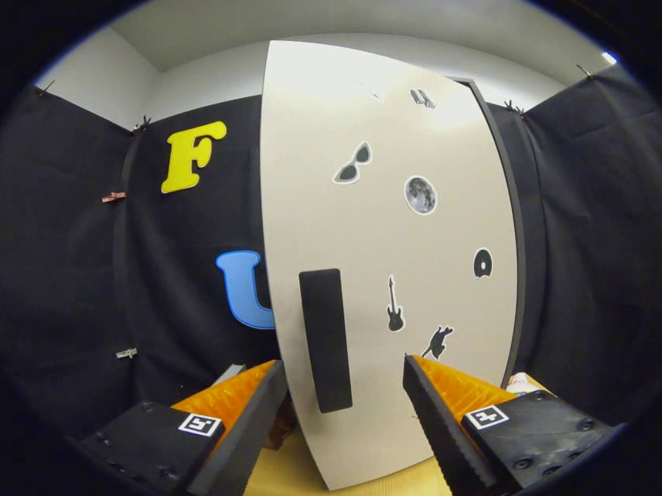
Q: which is deeper pixel x=214, y=420 or pixel x=433, y=100
A: Pixel x=433, y=100
Q: Pixel x=183, y=290: less than 1000 mm from camera?
A: Yep
Q: Which has the larger depth value, pixel x=221, y=344 or pixel x=453, y=210?
A: Pixel x=221, y=344
Q: How far does pixel x=138, y=327 lie from the point of view of this shot?
A: 723 mm
Q: Depth reading at pixel x=182, y=103?
A: 925 mm
Q: What is the true 3D distance from pixel x=182, y=103 to pixel x=138, y=327?
A: 1217 mm
Q: Give an estimate of the distance between pixel x=214, y=420 and pixel x=183, y=290.
A: 858 mm
